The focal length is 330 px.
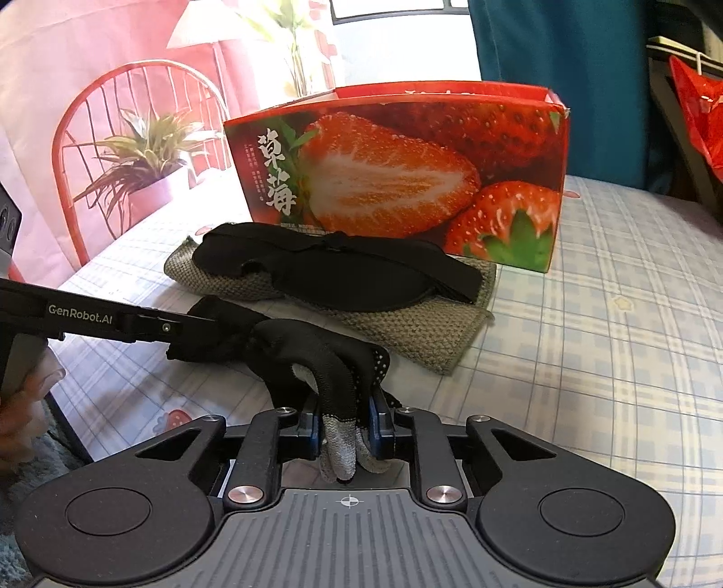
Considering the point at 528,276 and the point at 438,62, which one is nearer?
the point at 528,276

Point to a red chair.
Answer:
[63, 187]

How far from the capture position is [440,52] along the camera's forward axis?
1429mm

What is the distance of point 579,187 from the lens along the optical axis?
1.122ft

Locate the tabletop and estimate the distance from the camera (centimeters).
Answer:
(610,339), 16.5 centimeters

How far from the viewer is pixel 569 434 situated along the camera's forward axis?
0.13 m

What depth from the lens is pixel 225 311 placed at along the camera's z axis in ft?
0.65

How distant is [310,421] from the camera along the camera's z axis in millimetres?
98

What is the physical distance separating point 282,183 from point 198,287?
0.12m

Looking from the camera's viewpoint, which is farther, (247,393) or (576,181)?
(576,181)

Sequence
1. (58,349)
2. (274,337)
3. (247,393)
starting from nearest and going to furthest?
1. (274,337)
2. (247,393)
3. (58,349)

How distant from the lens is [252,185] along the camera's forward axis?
0.32m

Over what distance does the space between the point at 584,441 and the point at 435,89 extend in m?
0.41

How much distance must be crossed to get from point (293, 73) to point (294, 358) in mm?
907

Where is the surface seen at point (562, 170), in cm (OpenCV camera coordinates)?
(13.9, -9.3, 16.8)

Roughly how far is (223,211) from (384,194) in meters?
0.27

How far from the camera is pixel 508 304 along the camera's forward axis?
208 millimetres

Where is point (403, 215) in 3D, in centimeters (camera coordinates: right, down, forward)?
(4.6, -8.0, 25.6)

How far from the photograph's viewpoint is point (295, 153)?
265 millimetres
